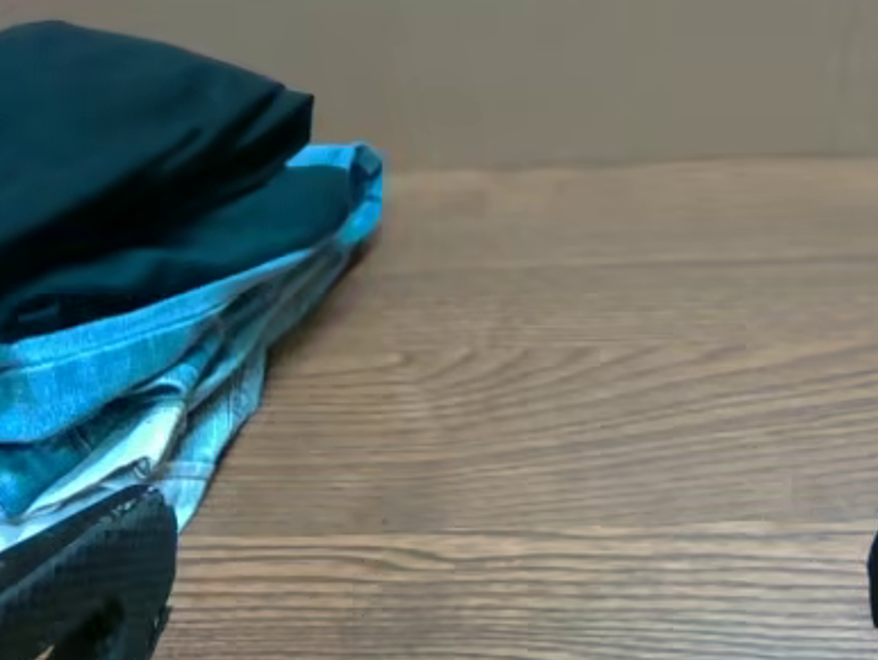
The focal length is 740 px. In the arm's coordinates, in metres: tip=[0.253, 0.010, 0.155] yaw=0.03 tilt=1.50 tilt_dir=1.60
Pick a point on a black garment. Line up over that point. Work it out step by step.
Black garment: pixel (30, 162)
Where the gripper would land: below the picture
Error right in the picture ≈ -0.192 m
Error up in the picture ≈ 0.198 m
Picture right, in the arm's axes = (cos(yaw), sin(yaw)) = (cos(0.03), sin(0.03)) = (1.000, 0.030)
Picture up, in the arm's axes = (-sin(yaw), cos(yaw)) = (-0.030, 1.000)
Move = error right × picture right + error up × picture up = -0.192 × (1.000, 0.030) + 0.198 × (-0.030, 1.000) = (-0.198, 0.192) m
New position = tip + move = (0.253, 0.010) + (-0.198, 0.192) = (0.055, 0.202) m
Distance to move = √((-0.198)² + 0.192²) = 0.276 m
Lined up already (within 0.02 m)? 0.276 ≥ 0.02, so no
